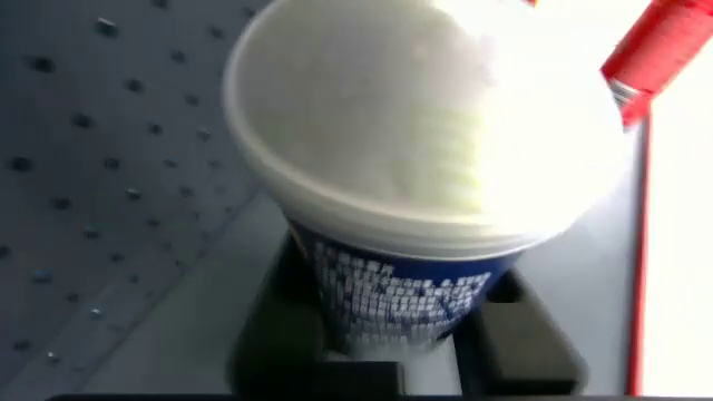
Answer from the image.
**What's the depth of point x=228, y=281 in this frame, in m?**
0.247 meters

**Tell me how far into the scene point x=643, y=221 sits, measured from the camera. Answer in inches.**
12.2 inches

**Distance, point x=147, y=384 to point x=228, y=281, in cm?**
7.2 centimeters

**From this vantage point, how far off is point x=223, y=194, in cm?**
25.1 centimeters

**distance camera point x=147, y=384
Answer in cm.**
21.1 centimeters

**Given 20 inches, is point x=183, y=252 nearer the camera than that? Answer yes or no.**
yes

